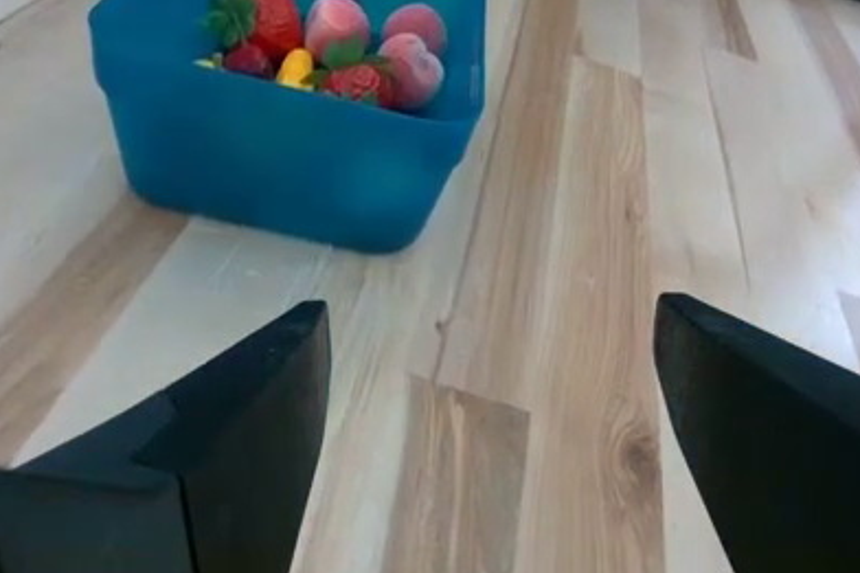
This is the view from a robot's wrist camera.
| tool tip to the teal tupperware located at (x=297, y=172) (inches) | 5.5 |
